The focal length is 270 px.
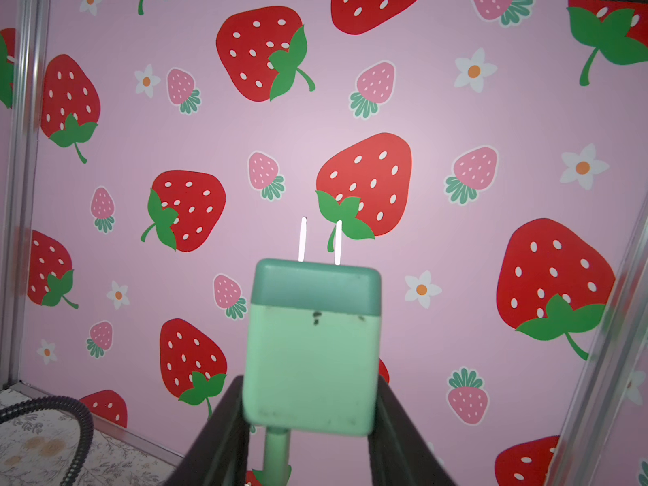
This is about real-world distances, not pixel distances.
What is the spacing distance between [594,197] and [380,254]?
1.101ft

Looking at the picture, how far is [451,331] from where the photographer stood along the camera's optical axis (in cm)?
50.5

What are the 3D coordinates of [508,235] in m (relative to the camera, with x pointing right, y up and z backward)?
(0.307, 0.013, -0.473)

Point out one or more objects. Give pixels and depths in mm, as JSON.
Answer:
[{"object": "green plug", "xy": [310, 349], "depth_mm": 80}]

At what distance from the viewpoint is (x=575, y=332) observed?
47.3cm

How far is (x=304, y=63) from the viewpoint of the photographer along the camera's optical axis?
499 mm

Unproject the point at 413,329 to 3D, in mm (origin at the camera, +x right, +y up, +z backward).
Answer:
(163, -148, -516)

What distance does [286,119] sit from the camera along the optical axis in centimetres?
51.5

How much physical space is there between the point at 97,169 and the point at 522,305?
35.25 inches

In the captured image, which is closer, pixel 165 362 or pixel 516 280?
pixel 516 280

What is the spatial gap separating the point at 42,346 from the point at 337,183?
0.830m

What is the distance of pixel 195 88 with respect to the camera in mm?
538

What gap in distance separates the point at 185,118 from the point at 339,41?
33.6 cm

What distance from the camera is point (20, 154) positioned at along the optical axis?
58.1 centimetres

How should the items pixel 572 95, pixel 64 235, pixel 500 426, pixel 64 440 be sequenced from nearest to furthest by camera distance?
pixel 572 95
pixel 500 426
pixel 64 440
pixel 64 235

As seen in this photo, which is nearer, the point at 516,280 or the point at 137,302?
the point at 516,280

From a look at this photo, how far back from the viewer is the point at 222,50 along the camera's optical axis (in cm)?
52.2

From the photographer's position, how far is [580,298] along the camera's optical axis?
46.6 centimetres
